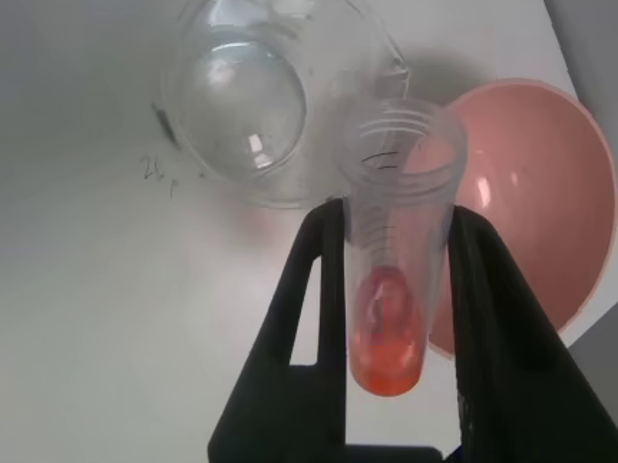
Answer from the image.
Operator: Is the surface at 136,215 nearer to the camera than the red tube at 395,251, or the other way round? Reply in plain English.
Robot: It looks like the red tube at 395,251 is nearer.
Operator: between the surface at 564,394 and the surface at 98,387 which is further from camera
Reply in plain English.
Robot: The surface at 98,387 is further away.
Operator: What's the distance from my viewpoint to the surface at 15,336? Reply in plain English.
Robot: That's 9.6 inches.
